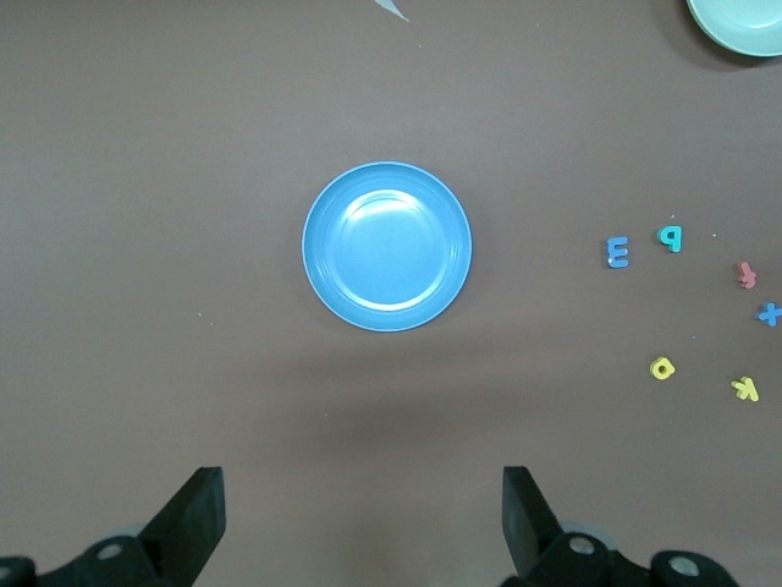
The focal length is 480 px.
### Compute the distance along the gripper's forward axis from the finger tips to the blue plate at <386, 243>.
414 millimeters from the fingertips.

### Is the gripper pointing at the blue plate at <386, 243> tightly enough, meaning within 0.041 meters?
No

